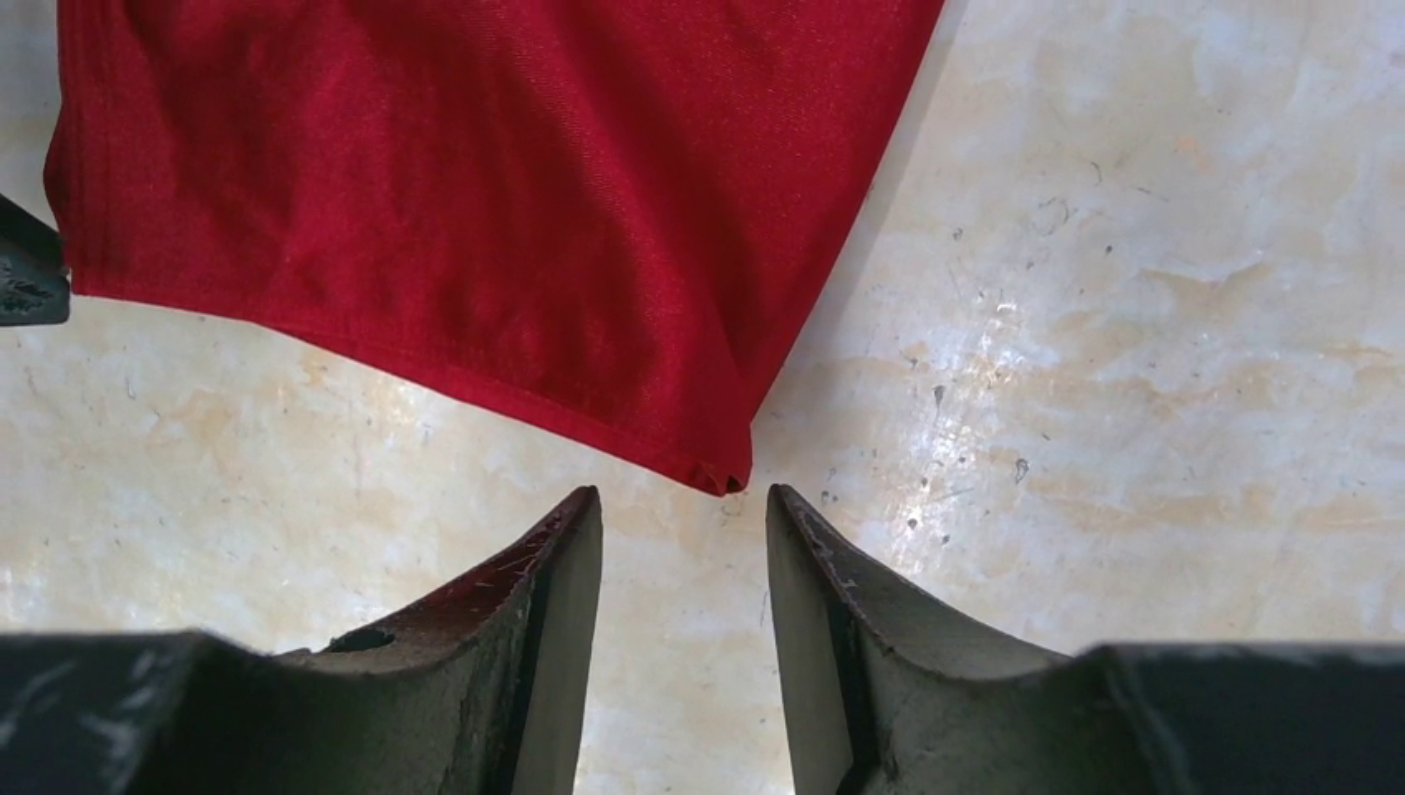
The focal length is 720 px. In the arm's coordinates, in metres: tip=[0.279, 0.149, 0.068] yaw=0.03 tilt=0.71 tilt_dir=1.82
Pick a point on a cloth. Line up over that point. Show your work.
Cloth: at (519, 194)
Going straight down, the gripper lands at: (712, 456)
Offset right in the image ≈ -0.056 m
Offset up in the image ≈ 0.067 m
Image right, in the arm's axes = (cos(yaw), sin(yaw)) = (cos(0.03), sin(0.03)) = (1.000, 0.030)
Image up, in the arm's axes = (-sin(yaw), cos(yaw)) = (-0.030, 1.000)
Move = offset right × image right + offset up × image up = -0.056 × (1.000, 0.030) + 0.067 × (-0.030, 1.000) = (-0.058, 0.065) m
Goal = tip + move = (0.279, 0.149) + (-0.058, 0.065) = (0.221, 0.214) m
Distance to move = √((-0.058)² + 0.065²) = 0.087 m
Lined up to begin with (within 0.02 m)? 0.087 ≥ 0.02, so no
